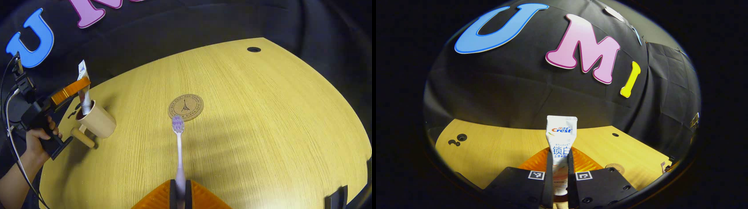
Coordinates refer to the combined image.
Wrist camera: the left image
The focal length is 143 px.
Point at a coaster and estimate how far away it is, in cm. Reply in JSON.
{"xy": [186, 107], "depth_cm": 35.0}
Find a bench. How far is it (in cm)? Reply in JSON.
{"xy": [272, 134], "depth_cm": 22.4}
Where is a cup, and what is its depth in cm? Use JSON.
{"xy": [97, 120], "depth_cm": 33.7}
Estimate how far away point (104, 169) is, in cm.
30.7
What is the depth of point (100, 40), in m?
0.42
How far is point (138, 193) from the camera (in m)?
0.24
